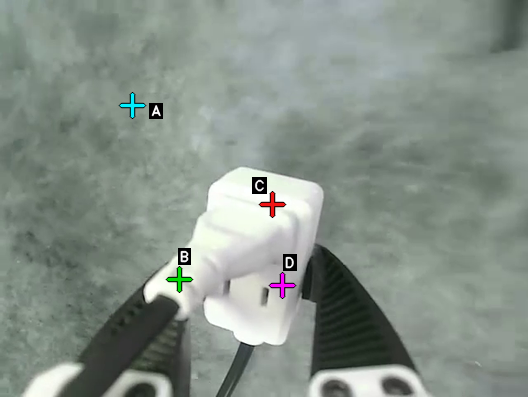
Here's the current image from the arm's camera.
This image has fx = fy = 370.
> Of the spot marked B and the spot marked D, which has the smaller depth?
The spot marked B is nearer the lens.
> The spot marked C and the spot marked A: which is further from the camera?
Farther: the spot marked A
